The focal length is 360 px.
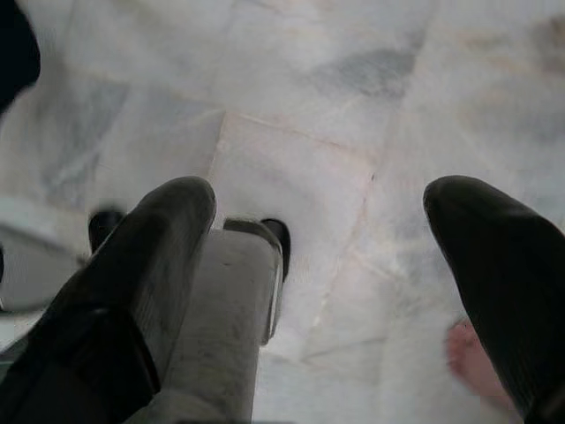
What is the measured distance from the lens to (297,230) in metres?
0.610

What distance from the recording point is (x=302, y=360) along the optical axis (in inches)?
24.60

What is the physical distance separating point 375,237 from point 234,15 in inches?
17.03

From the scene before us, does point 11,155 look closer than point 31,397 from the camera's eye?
No

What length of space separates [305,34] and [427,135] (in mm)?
259

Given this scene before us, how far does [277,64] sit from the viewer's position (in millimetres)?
584

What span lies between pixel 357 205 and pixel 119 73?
0.458 metres

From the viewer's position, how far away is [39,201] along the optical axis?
0.633 m

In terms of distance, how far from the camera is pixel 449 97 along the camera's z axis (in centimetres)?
57.8

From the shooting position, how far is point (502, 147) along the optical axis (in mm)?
582

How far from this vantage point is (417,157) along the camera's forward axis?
0.591 metres

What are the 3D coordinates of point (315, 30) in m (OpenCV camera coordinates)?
(0.050, -0.287, 0.575)

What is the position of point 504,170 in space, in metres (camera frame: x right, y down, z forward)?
(0.361, -0.063, 0.585)

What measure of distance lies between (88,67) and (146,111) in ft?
0.402

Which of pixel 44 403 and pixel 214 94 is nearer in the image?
pixel 44 403

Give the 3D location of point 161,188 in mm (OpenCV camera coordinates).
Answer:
(-31, -5, 91)

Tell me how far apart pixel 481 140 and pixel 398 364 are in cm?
40.2

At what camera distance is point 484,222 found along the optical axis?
0.076 meters

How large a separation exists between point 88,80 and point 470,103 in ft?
2.087

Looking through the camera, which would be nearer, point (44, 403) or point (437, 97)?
point (44, 403)

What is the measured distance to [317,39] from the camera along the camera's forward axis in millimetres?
576
